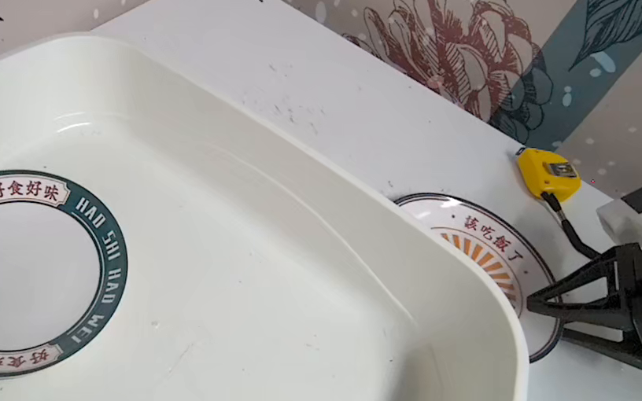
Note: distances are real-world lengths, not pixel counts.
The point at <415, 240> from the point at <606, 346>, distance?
~7.7in
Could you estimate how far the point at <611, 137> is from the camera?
~30.1in
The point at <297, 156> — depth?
~18.2in
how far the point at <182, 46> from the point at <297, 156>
~11.1in
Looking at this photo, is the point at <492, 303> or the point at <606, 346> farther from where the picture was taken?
The point at <606, 346>
